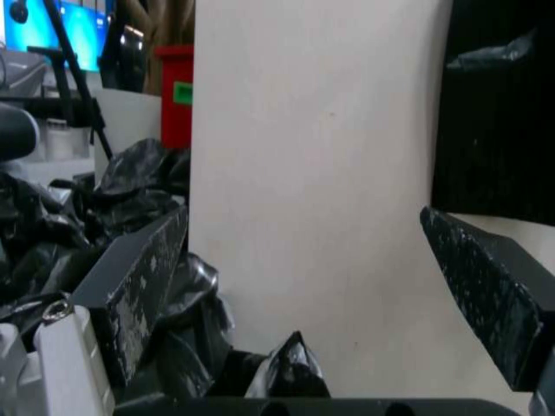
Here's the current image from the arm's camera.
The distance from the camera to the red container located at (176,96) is 71.5 cm.
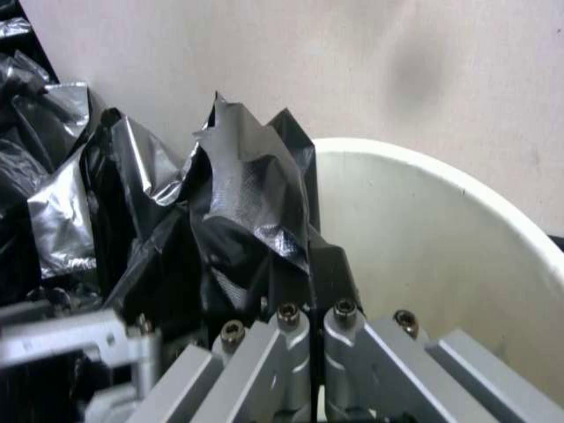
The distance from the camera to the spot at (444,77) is 37.7 cm.
